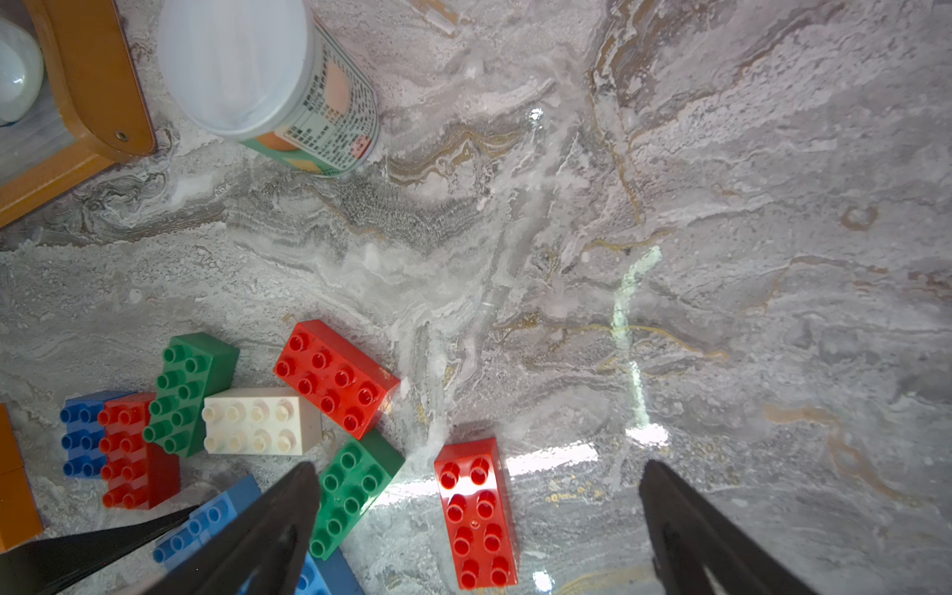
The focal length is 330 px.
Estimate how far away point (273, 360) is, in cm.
21.3
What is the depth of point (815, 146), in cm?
16.0
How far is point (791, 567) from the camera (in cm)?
16.5
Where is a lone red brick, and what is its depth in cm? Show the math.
Location: (477, 514)
Endpoints: (445, 522), (511, 509)
Span in pixels = sqrt((511 - 445)**2 + (522 - 509)**2) = 67 px
Physical span ~ 3.4 cm
Depth = focal length * physical span / span in pixels = 330 * 3.4 / 67 = 16.7 cm
